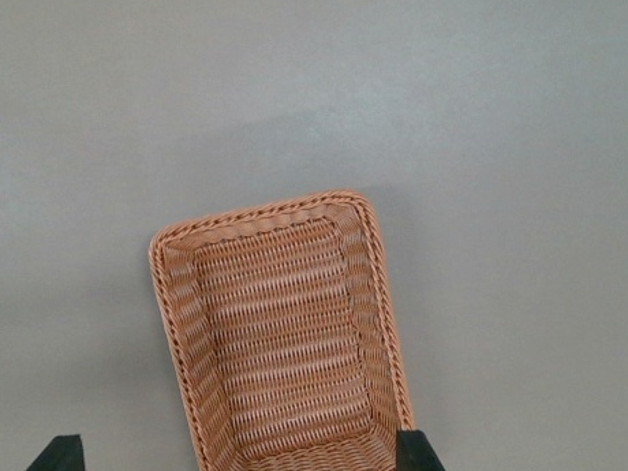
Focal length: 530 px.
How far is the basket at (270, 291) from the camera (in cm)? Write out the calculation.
Actual span: about 24.2 cm
Edge pixels: (177, 376), (395, 331)
Apparent span = sqrt((395 - 177)^2 + (376 - 331)^2) = 223 px
Depth = focal length * actual span / apparent span = 530 * 24.2 / 223 = 57.5 cm
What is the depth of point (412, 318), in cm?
62.6
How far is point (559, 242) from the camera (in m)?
0.608
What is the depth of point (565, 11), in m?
0.570
